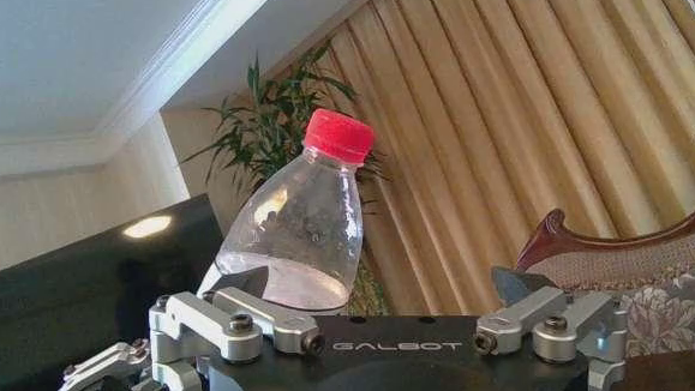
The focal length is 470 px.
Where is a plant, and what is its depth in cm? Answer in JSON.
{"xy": [261, 128], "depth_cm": 233.1}
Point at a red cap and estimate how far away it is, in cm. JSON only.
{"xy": [337, 134], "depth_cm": 21.9}
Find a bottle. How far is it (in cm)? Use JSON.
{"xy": [298, 229], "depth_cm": 21.9}
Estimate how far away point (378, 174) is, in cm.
285.0
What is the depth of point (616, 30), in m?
2.039
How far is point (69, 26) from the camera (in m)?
2.029
